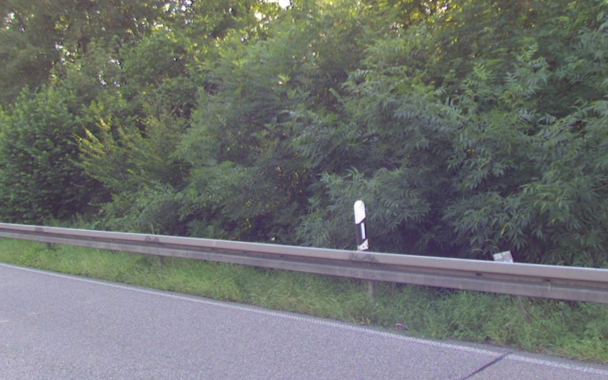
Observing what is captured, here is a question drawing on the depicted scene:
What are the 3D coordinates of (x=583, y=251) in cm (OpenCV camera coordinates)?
(290, 62, 656)

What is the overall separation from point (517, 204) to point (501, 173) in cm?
66

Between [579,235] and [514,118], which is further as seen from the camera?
[514,118]

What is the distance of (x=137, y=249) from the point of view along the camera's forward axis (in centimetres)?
993

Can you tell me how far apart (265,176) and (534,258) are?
4.62 metres

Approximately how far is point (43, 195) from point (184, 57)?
784cm

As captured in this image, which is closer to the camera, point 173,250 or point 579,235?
point 579,235

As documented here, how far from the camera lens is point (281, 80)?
1161 cm

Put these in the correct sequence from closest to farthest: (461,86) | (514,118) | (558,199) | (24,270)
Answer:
1. (558,199)
2. (514,118)
3. (461,86)
4. (24,270)

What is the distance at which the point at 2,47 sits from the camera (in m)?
24.6

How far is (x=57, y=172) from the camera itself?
16.7 m

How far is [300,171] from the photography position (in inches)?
461

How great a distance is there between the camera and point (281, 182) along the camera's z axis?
11.7 metres

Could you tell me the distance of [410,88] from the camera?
893 cm

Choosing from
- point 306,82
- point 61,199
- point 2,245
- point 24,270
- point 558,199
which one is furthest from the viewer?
point 61,199

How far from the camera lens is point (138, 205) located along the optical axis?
12849mm

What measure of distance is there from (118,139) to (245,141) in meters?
7.18

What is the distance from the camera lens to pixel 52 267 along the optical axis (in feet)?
37.4

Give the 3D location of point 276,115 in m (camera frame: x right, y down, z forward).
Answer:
(-0.51, -1.31, 11.23)

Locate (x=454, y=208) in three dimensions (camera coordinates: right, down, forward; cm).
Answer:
(182, 22, 763)

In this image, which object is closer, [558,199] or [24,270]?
[558,199]

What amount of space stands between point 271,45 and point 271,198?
2946 mm

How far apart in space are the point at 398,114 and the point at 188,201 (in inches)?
253
